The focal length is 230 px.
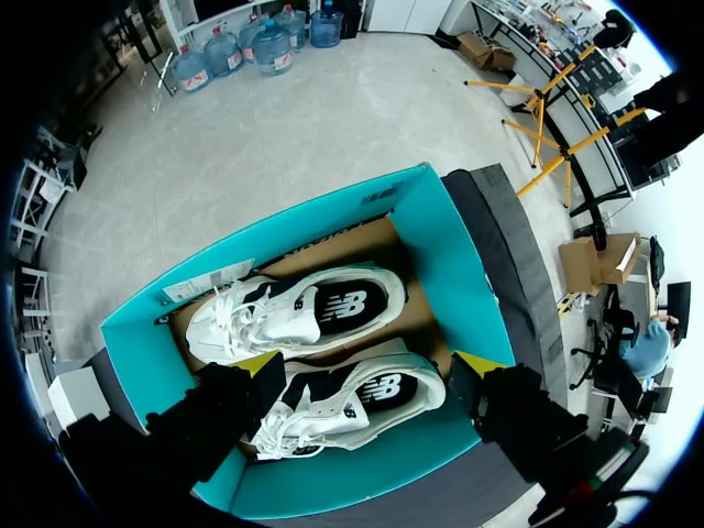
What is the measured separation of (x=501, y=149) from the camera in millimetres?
1370

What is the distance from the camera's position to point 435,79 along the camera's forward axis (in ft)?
4.432

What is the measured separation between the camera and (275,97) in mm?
1113

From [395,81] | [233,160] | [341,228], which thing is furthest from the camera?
[395,81]

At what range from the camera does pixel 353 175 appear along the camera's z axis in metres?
1.138

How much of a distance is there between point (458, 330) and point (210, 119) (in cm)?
177.7

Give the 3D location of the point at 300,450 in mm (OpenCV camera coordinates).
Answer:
(-80, 212, 203)

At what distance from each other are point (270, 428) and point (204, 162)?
1438 mm

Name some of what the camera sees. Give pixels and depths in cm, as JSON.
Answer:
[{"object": "teal cardboard shoebox", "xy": [457, 259], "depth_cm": 21.8}]

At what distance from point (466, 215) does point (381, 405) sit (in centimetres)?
33.2

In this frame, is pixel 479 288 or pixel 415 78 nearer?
pixel 479 288

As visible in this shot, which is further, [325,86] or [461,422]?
[325,86]

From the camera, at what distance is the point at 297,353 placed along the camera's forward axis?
221 millimetres

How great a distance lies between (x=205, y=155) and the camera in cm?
100.6

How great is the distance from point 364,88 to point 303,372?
1679mm

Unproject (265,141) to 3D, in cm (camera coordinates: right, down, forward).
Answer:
(-58.7, -73.9, 107.5)

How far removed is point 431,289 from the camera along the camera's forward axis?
0.302 m

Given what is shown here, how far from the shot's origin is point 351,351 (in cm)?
30.9
